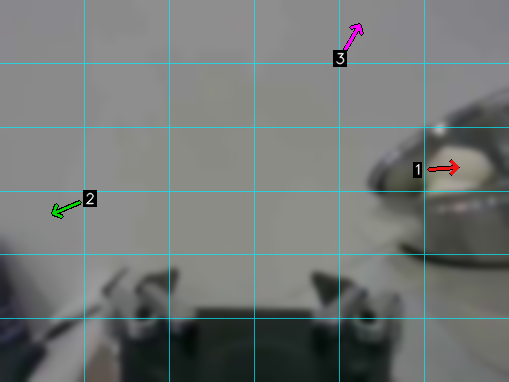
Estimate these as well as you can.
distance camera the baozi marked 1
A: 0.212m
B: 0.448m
B
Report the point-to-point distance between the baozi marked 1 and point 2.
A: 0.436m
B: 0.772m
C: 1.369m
B
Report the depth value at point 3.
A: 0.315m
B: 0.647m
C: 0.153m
B
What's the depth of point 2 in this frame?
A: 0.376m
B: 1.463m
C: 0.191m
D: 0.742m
D
